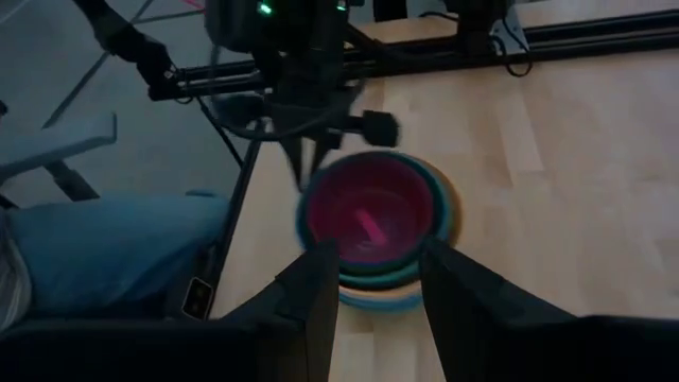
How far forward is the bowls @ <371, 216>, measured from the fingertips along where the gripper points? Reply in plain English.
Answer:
The forward offset of the bowls @ <371, 216> from the gripper's fingertips along the approach axis is 9.4 in.
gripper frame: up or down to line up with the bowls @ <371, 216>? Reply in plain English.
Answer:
For pointing at the bowls @ <371, 216>, the required vertical shift in the gripper frame is down.
